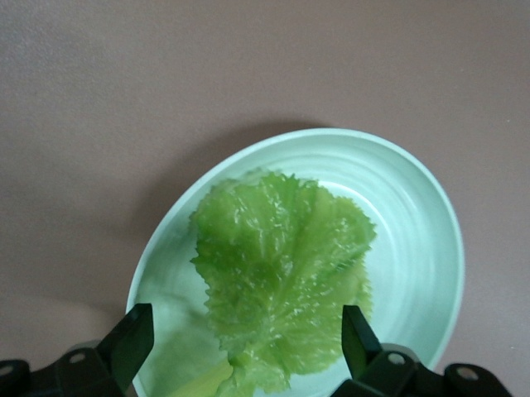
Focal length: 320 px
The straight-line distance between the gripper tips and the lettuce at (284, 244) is 4 centimetres.
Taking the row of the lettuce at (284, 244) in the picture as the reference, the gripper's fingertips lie below it.
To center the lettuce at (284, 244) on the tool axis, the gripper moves 2 centimetres to the right and 4 centimetres up.
